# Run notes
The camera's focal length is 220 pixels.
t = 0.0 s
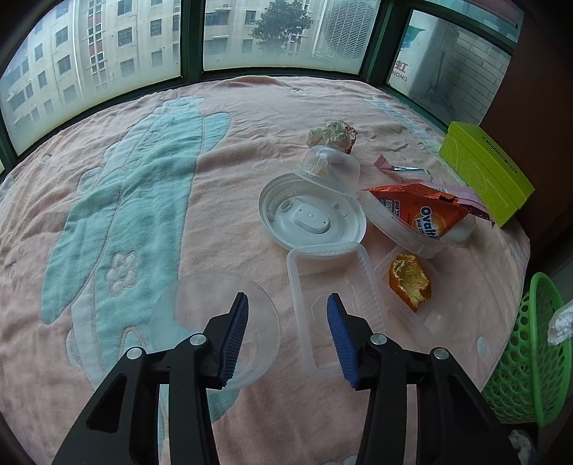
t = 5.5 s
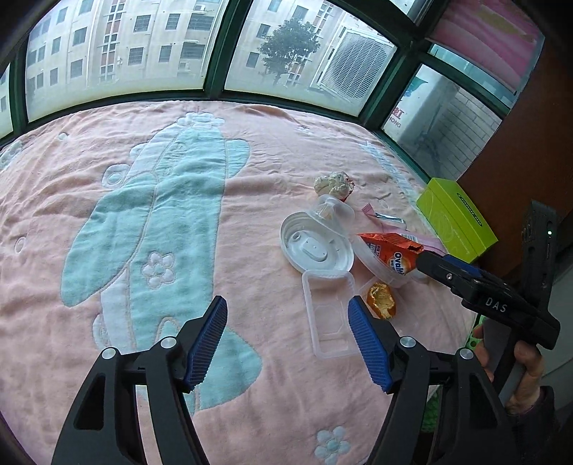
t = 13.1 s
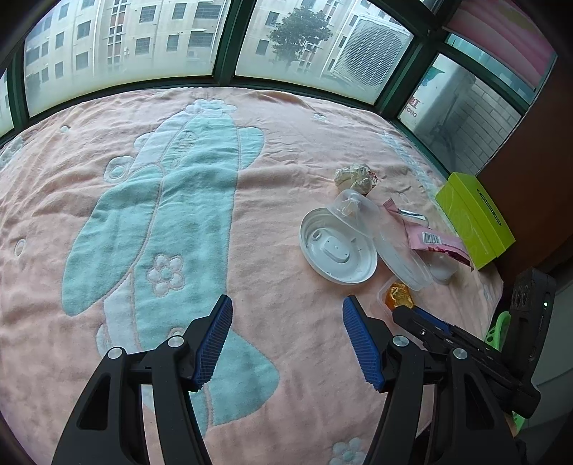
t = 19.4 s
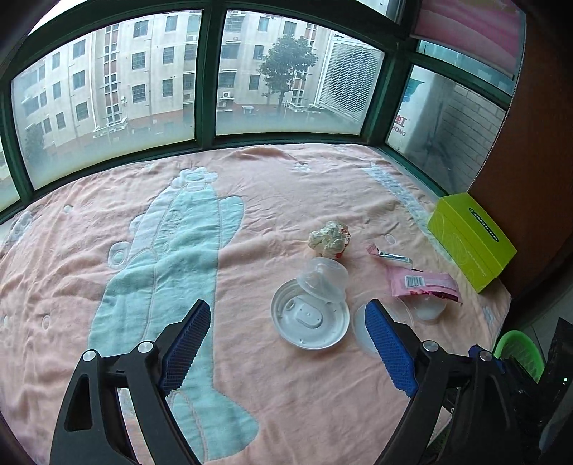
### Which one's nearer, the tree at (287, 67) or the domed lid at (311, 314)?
The domed lid is nearer.

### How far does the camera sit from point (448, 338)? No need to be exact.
0.25 m.

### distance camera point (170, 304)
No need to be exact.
Roughly 0.24 m.

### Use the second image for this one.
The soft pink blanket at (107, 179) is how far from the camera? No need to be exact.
It's 0.22 m away.

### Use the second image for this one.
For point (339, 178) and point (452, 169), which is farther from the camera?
Point (452, 169) is farther.

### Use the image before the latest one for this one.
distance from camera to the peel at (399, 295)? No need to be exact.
It's 0.20 m away.

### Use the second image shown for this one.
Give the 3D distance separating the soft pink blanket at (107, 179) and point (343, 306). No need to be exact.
Looks like 0.35 m.

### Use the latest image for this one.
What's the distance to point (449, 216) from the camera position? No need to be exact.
It's 0.37 m away.

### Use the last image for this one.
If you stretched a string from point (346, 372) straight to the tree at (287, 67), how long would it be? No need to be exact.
I'd say 0.69 m.

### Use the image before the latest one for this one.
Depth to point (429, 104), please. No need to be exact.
The depth is 0.71 m.

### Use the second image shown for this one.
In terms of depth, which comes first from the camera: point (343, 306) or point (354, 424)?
Point (354, 424) is the nearer one.

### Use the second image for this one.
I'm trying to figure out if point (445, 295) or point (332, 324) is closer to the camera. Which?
Point (332, 324) sits closer.

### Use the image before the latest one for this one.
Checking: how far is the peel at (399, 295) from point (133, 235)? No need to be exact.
About 0.28 m apart.

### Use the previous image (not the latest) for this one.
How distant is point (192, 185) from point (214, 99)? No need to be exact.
About 0.28 m apart.

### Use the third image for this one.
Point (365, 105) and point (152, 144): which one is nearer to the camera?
Point (152, 144) is closer.

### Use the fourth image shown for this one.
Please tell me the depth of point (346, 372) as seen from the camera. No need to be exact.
Maybe 0.22 m.

